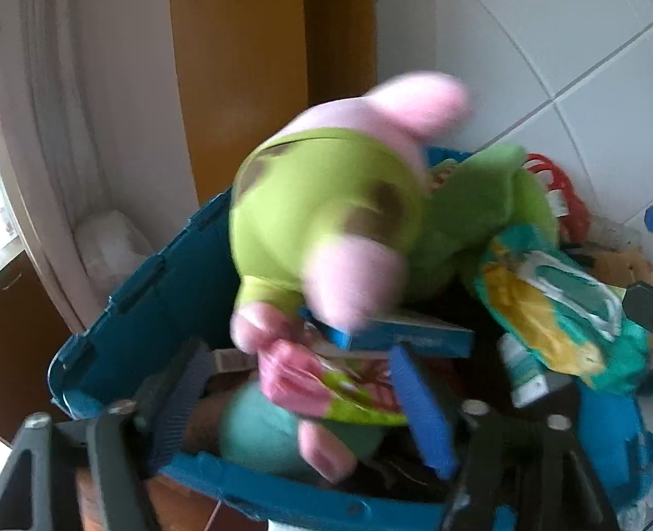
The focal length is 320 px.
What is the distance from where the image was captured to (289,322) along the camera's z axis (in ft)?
0.560

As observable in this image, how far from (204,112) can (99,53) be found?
60.0 centimetres

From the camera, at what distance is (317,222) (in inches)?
5.85

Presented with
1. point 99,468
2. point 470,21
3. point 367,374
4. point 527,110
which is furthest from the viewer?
point 527,110

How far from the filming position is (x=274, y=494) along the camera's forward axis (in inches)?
4.29

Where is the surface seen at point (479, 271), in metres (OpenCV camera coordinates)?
(0.104, 0.005, 0.196)

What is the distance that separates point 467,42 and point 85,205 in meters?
1.266

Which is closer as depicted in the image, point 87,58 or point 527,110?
point 527,110

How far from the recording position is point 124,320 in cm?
18.6

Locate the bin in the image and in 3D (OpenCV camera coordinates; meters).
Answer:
(131, 293), at (-0.138, 0.021, 0.194)

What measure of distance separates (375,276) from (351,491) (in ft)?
0.368

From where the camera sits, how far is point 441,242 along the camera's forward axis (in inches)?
8.84

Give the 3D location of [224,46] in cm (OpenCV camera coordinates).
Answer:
(-18.9, -43.0, 48.5)

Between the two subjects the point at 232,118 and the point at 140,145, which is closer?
the point at 232,118

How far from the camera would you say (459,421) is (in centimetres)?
7.2

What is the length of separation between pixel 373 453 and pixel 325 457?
3.3cm

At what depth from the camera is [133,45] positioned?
2.105 ft

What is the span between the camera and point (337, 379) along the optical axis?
0.148m
